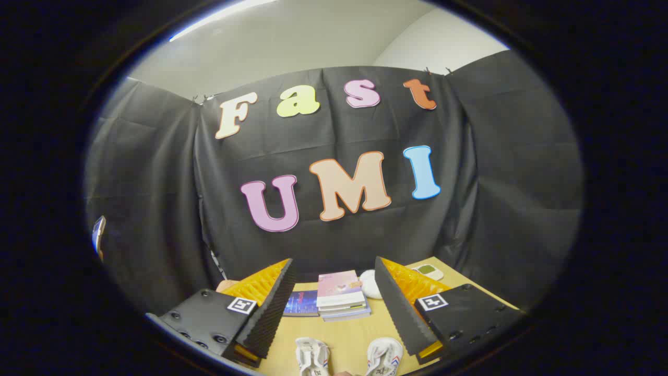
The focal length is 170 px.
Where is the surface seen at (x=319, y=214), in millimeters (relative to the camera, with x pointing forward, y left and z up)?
(810, 95, -111)

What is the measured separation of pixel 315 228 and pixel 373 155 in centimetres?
49.8

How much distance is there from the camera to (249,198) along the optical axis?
0.808m

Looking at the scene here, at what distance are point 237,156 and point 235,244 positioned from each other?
55.4 centimetres

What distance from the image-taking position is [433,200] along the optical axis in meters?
0.814

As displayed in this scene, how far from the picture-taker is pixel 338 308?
1.398 ft

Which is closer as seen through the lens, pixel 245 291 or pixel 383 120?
pixel 245 291

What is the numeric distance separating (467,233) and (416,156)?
605 mm

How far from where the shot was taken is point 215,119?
31.18 inches

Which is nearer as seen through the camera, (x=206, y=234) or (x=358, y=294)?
(x=358, y=294)

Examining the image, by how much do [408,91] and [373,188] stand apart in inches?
29.20

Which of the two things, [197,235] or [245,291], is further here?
[197,235]

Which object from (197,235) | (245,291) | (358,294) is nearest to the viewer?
(245,291)

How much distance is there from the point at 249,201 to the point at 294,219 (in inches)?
10.34

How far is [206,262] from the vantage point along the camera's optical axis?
2.388ft

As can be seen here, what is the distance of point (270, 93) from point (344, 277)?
3.851 feet

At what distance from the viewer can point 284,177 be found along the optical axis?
2.639 feet

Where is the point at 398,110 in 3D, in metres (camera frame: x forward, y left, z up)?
(0.809, -0.335, 0.540)

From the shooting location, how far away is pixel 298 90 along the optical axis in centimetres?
79.4

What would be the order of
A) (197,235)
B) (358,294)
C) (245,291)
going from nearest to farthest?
(245,291)
(358,294)
(197,235)

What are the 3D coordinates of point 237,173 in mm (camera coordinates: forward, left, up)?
(801, 548, 133)

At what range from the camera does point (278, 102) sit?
797 millimetres

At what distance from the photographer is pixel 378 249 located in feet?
2.676
